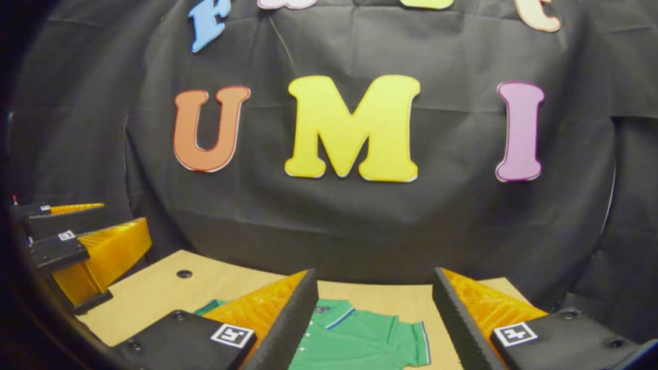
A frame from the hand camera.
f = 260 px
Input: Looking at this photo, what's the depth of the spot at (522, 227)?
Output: Looks like 54.6 centimetres.
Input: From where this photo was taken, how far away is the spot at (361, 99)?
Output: It's about 61.0 centimetres away.
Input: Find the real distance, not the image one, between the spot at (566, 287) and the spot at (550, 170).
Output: The distance is about 54.7 centimetres.
